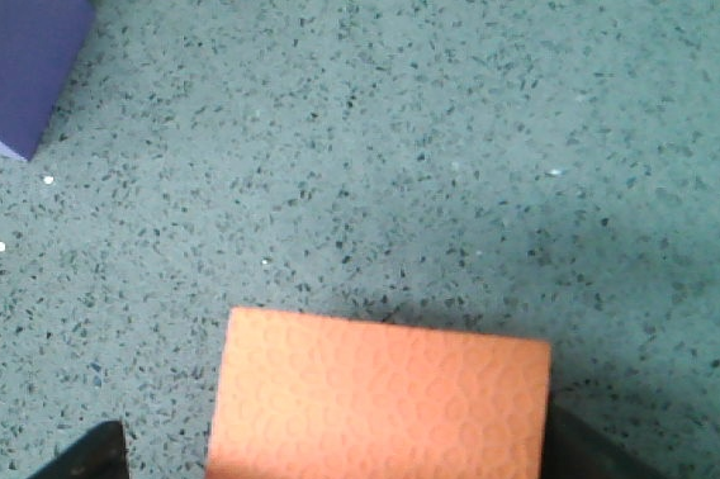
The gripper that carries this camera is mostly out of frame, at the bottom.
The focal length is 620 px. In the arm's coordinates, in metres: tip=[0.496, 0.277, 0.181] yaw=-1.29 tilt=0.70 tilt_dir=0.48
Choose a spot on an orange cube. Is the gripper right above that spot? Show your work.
Orange cube: at (372, 454)
Spot straight below the gripper: (333, 459)
Gap right in the picture: about 0.008 m
Gap up in the picture: about 0.001 m
Picture right, in the arm's axes = (cos(yaw), sin(yaw)) = (cos(-1.29), sin(-1.29)) = (0.277, -0.961)
Picture up, in the arm's axes = (-sin(yaw), cos(yaw)) = (0.961, 0.277)
Move = gap right * picture right + gap up * picture up = 0.008 * (0.277, -0.961) + 0.001 * (0.961, 0.277) = (0.003, -0.007) m
Goal = tip + move = (0.496, 0.277) + (0.003, -0.007) = (0.499, 0.270) m
Length of the move = sqrt(0.003^2 + (-0.007)^2) = 0.008 m
Lined up (within 0.02 m)? 0.008 < 0.02, so yes
